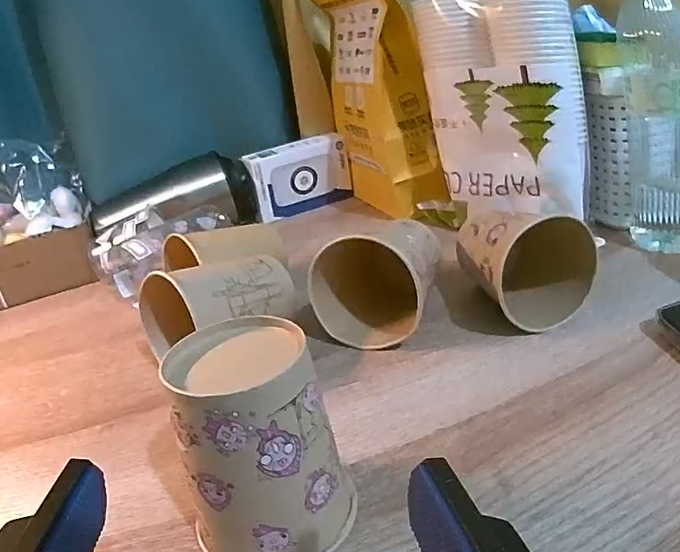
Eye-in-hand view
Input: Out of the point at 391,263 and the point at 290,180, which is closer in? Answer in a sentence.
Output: The point at 391,263 sits closer.
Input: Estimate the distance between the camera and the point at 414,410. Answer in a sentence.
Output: I'd say 27.5 cm.
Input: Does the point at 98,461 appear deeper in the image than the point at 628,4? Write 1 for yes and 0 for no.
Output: 0
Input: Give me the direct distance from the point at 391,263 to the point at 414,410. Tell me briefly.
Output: Just about 13.1 cm.
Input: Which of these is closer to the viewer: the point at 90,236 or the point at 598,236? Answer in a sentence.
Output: The point at 598,236 sits closer.
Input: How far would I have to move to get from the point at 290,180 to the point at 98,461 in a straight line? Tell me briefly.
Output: Close to 40.9 cm.
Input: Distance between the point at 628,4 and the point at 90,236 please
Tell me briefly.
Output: Around 54.0 cm.
